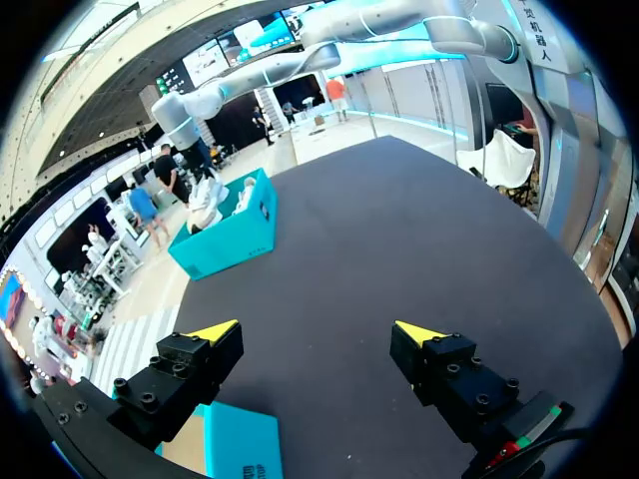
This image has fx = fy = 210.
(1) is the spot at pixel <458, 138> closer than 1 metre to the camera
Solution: no
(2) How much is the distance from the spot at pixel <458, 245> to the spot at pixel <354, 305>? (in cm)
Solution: The distance is about 24.1 centimetres.
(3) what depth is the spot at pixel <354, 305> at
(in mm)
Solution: 352 millimetres, roughly.
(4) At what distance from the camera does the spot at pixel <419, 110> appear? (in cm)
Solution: I'd estimate 333.6 centimetres.
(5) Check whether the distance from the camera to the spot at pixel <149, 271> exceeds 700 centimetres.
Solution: no
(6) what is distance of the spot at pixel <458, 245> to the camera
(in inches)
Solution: Looks like 14.0 inches.
